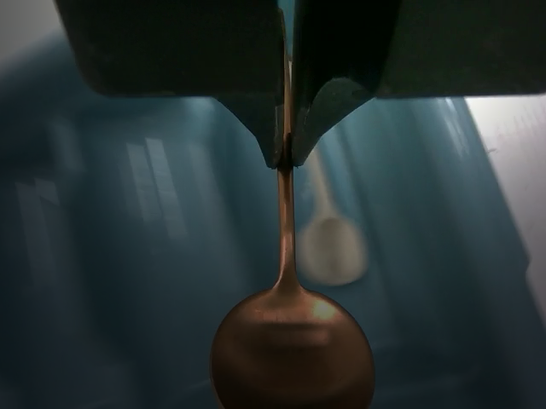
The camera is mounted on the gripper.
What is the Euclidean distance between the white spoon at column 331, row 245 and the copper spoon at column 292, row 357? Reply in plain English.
Measured point to point, the white spoon at column 331, row 245 and the copper spoon at column 292, row 357 are 11.3 centimetres apart.
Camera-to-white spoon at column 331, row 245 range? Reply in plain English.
The camera sees the white spoon at column 331, row 245 at a depth of 21.6 centimetres.
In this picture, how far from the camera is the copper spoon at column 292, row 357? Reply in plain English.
Looking through the camera, the copper spoon at column 292, row 357 is about 11.0 centimetres away.
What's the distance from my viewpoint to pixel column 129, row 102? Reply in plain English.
The z-distance from the camera to pixel column 129, row 102 is 28.2 centimetres.
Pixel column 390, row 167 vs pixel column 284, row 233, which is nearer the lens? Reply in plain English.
Pixel column 390, row 167 and pixel column 284, row 233 differ in depth, and the closer of them is pixel column 284, row 233.
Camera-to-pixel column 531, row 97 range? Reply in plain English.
The range from the camera to pixel column 531, row 97 is 21.6 centimetres.
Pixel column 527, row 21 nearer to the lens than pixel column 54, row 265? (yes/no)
Yes.
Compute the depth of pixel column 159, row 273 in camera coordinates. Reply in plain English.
Pixel column 159, row 273 is at a depth of 27.2 centimetres.
